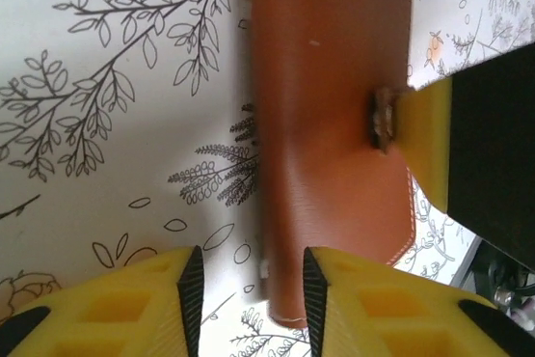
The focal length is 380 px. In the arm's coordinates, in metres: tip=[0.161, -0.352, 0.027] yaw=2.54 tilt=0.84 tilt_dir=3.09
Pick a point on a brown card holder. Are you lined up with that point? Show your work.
Brown card holder: pixel (332, 2)
Going straight down, the gripper lands at: (218, 248)
Offset right in the image: about 0.031 m
Offset up in the image: about 0.068 m
Image right, in the arm's axes = (cos(yaw), sin(yaw)) = (cos(2.54), sin(2.54)) = (-0.824, 0.566)
Image up, in the arm's axes = (-sin(yaw), cos(yaw)) = (-0.566, -0.824)
Move = offset right * image right + offset up * image up = 0.031 * (-0.824, 0.566) + 0.068 * (-0.566, -0.824) = (-0.064, -0.038) m
Goal = tip + move = (0.161, -0.352) + (-0.064, -0.038) = (0.097, -0.390) m
Length of the move = sqrt((-0.064)^2 + (-0.038)^2) = 0.074 m
Lined up (within 0.02 m)? 0.074 >= 0.02, so no
